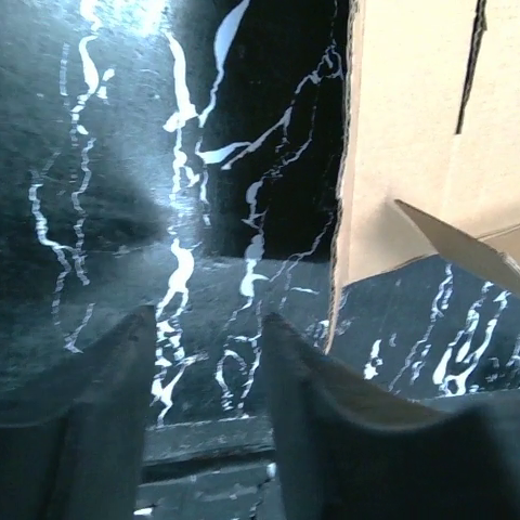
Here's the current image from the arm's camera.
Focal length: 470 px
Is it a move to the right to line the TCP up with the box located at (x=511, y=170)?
Yes.
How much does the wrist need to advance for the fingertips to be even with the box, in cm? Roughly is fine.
Approx. 11 cm.
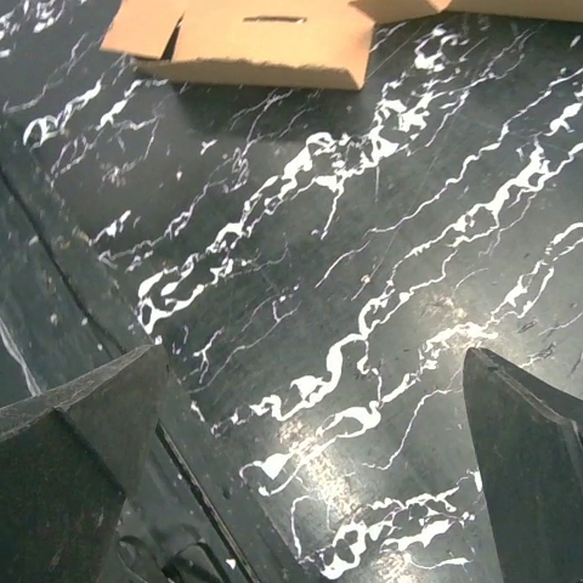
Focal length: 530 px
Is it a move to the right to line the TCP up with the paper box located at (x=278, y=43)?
No.
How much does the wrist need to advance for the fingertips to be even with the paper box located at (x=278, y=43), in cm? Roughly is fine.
Approx. 39 cm.
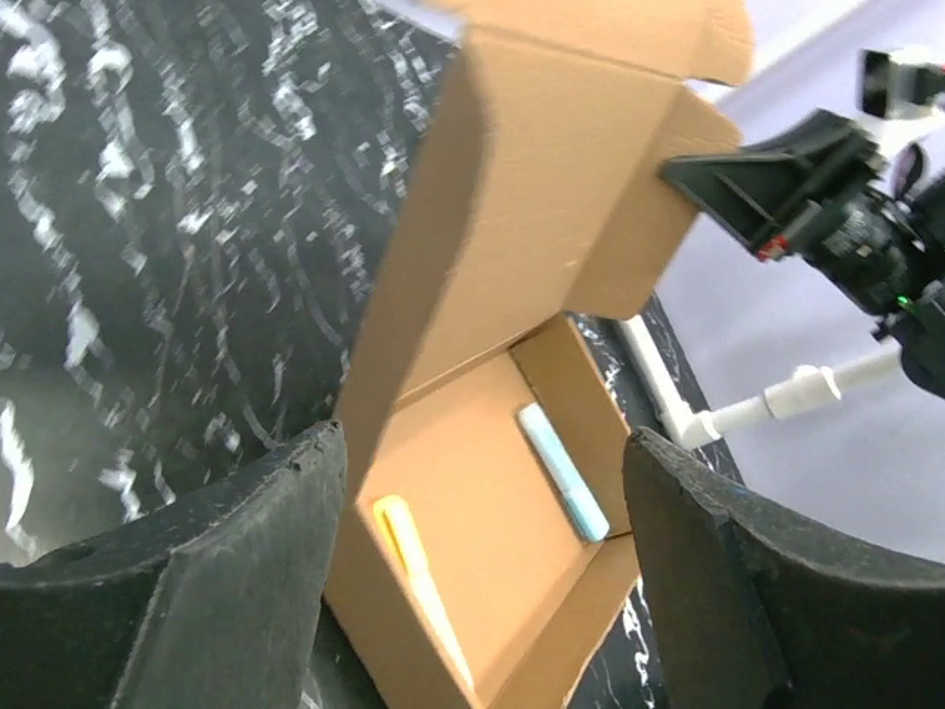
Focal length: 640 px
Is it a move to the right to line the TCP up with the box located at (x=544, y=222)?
Yes.
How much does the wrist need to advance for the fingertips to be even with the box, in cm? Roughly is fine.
Approx. 20 cm.
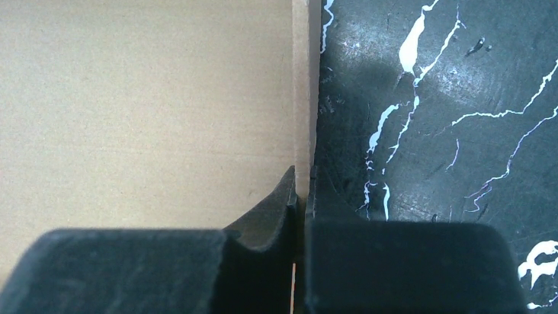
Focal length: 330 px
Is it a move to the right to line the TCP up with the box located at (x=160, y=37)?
No.
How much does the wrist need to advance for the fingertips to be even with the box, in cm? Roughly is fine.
Approx. 6 cm.
